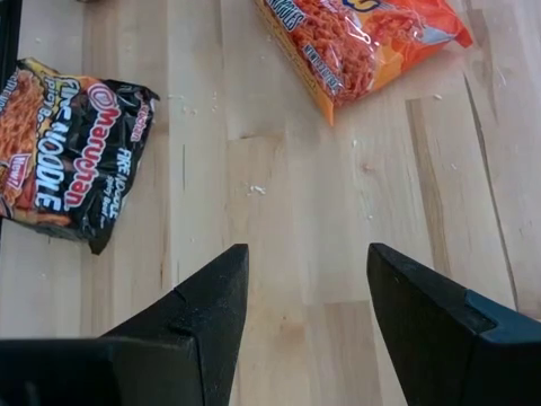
The range from the camera to the spot at column 212, row 190 is 26.9 centimetres.
In the real scene, the spot at column 100, row 247 and the spot at column 212, row 190 are separated by 8.7 centimetres, point to point.
From the spot at column 441, row 331 to the spot at column 513, row 279 it is 19.7 centimetres.
Of the spot at column 392, row 320 and the spot at column 100, row 247, the lower depth value goes to the spot at column 392, row 320.
